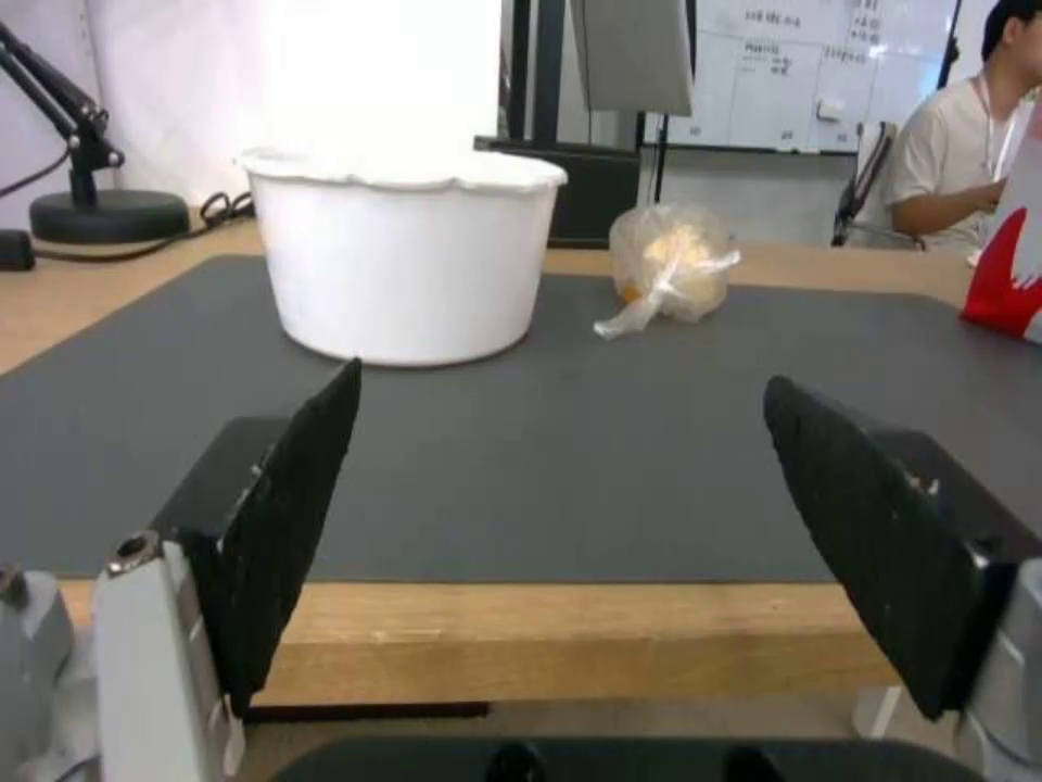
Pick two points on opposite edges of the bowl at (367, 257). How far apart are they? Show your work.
True size ≈ 17.7 cm
Edge pixels: (266, 256), (542, 260)
Apparent size = √((542 − 266)² + (260 − 256)²) = 276 px
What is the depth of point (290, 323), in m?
0.34
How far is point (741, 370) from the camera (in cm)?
36.6
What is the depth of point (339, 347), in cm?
32.3
